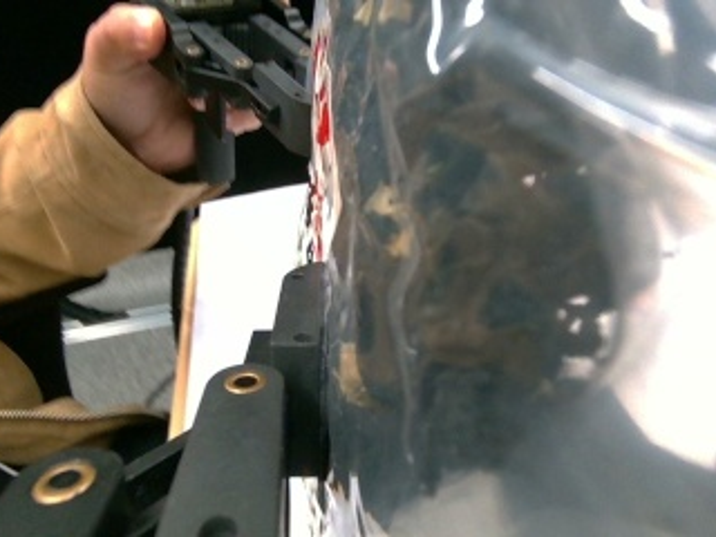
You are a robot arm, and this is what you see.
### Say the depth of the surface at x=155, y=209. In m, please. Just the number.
0.340

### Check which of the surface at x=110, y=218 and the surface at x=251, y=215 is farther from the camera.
surface at x=251, y=215

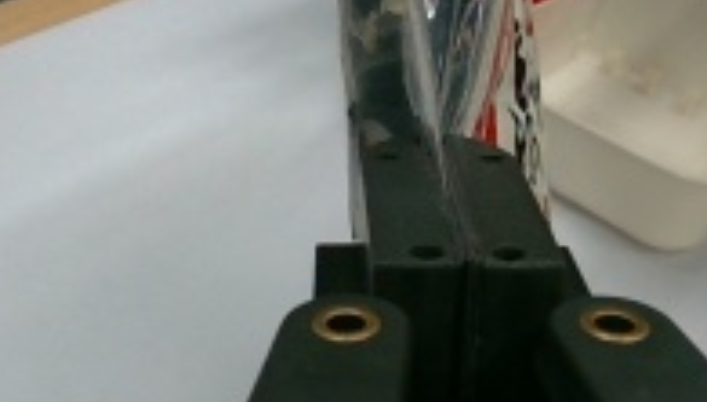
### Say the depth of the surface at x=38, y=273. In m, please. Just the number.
0.323

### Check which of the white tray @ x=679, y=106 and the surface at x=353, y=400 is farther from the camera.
white tray @ x=679, y=106

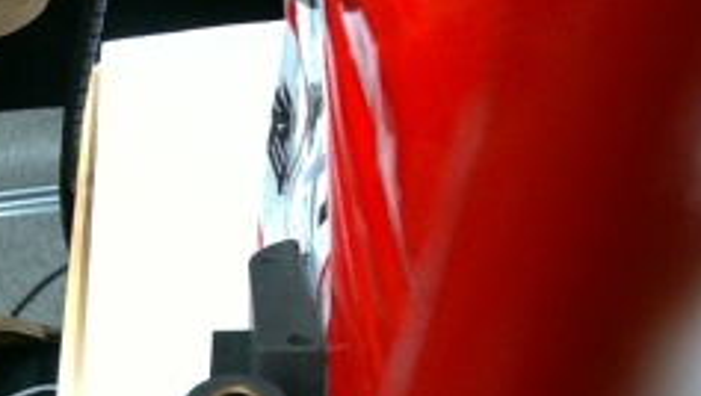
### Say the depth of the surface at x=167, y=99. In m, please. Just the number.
0.445

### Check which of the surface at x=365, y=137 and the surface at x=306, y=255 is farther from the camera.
surface at x=306, y=255

